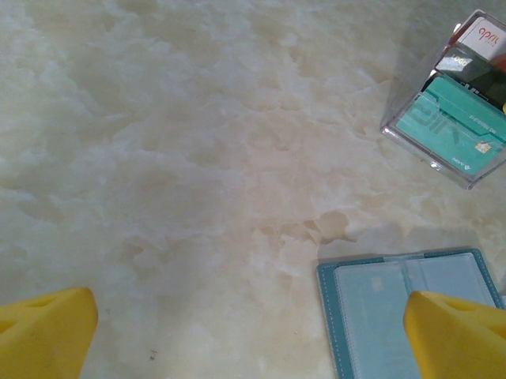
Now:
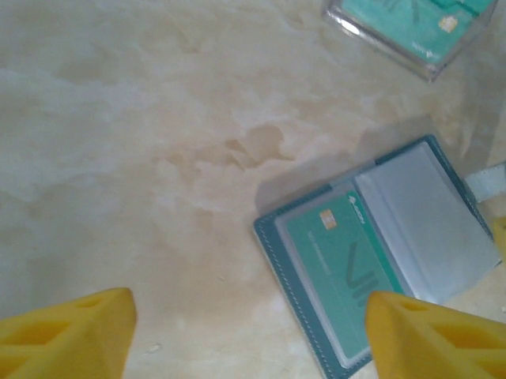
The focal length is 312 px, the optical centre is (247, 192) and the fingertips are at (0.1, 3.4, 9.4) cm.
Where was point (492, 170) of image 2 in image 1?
out of view
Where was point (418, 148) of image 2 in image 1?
[464, 255]
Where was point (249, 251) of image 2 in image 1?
[317, 312]
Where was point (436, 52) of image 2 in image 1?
[473, 167]
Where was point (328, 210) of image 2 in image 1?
[379, 277]
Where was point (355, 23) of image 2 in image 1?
[406, 138]
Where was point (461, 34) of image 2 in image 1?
[493, 156]
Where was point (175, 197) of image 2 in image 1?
[264, 261]
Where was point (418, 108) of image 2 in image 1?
[458, 210]
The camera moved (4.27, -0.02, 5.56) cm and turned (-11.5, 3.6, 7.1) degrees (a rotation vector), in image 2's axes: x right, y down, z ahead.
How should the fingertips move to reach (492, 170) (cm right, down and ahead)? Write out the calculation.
Match in image 1: out of view, so can't triangulate
Depth ≈ 23.2 cm
Right of the camera ≈ 18.4 cm
Down from the camera ≈ -1.7 cm
Offset = (right, down, depth) − fingertips = (18.4, -1.7, 23.2) − (0.1, 3.4, 9.4) = (18.3, -5.1, 13.8) cm
Between the fingers? no
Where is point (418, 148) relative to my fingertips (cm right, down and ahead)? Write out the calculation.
Match in image 1: (464, 255)
Lens distortion: too large to triangulate
Depth ≈ 22.3 cm
Right of the camera = (x − centre x) × depth / focal length = (418 − 247) × 22.3 / 312 = 12.2 cm
Down from the camera = (y − centre y) × depth / focal length = (148 − 192) × 22.3 / 312 = -3.1 cm
Offset = (right, down, depth) − fingertips = (12.2, -3.1, 22.3) − (0.1, 3.4, 9.4) = (12.1, -6.5, 12.9) cm
Between the fingers? no
